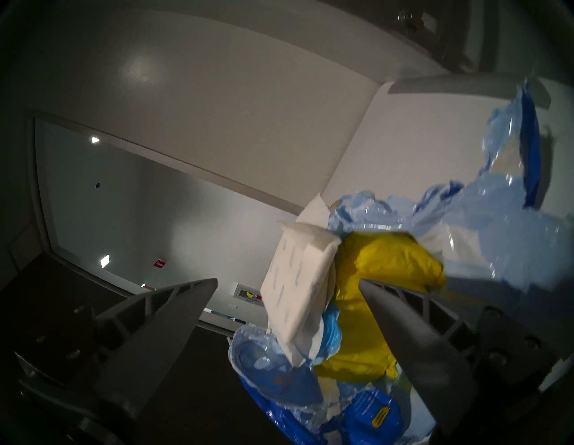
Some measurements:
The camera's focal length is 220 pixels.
<question>pixel column 296, row 83 vs the white tabletop located at column 403, row 131, which is further away</question>
<answer>The more distant is pixel column 296, row 83.</answer>
<question>What is the depth value of pixel column 359, row 224? Report lengths in mm. Roughly is fine.</question>
<answer>It's roughly 178mm from the lens.</answer>
<question>checking depth order, pixel column 255, row 370 or pixel column 329, row 153 nearer the camera?</question>
<answer>It's pixel column 255, row 370.</answer>
<question>Depth-wise, which is further back, pixel column 239, row 48 or pixel column 290, row 296?</question>
<answer>That would be pixel column 239, row 48.</answer>
<question>Depth estimate for pixel column 461, row 163, please. Report lengths in mm. Roughly is fine.</question>
<answer>Maybe 199mm.</answer>
